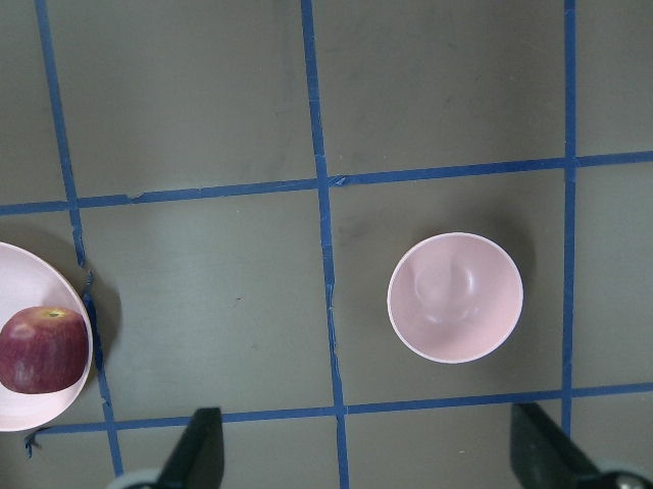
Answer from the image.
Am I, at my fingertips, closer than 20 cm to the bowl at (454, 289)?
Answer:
no
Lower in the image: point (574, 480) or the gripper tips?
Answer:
point (574, 480)
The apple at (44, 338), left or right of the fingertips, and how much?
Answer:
left by 26.1 cm
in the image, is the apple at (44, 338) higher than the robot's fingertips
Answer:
yes
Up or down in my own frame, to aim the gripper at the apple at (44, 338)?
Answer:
down
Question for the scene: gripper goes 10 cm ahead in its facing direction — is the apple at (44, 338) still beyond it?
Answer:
yes
